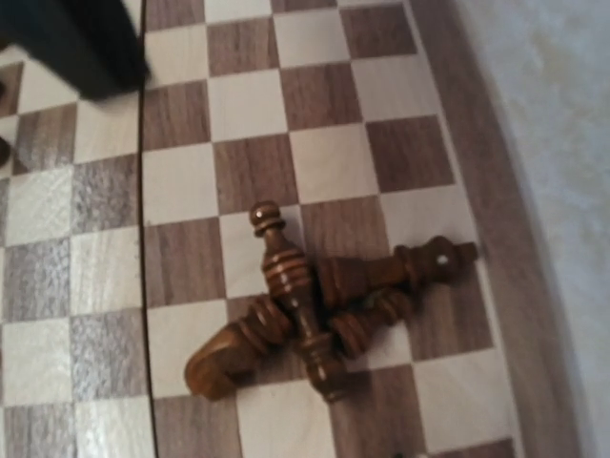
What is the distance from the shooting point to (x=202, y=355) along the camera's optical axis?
146 mm

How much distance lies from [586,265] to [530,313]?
0.173ft

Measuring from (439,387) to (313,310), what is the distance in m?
0.051

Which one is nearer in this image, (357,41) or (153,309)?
(153,309)

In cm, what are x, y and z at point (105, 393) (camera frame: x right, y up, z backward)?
(-6.7, -5.7, -15.6)

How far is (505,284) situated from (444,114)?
0.071m

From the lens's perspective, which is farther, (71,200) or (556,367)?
(71,200)

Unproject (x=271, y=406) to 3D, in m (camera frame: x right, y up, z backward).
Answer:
(-0.010, -0.058, -0.154)

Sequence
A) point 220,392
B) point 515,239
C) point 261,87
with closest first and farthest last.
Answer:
point 220,392, point 515,239, point 261,87

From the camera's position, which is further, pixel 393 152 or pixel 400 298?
pixel 393 152

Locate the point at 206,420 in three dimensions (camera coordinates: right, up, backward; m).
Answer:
(-0.031, -0.063, -0.153)

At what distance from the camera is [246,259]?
0.170 m

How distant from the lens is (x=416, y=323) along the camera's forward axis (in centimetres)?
16.2

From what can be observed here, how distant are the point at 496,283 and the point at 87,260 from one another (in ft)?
0.489

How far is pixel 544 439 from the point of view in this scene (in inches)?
5.80

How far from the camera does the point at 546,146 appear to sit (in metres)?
0.209

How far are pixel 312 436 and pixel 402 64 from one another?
0.149 m

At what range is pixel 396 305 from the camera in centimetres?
15.4

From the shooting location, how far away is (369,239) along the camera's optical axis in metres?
0.172

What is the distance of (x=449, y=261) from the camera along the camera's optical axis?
154mm

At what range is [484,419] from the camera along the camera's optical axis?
15.1 centimetres

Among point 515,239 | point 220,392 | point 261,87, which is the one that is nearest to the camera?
point 220,392

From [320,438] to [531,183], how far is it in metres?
0.141
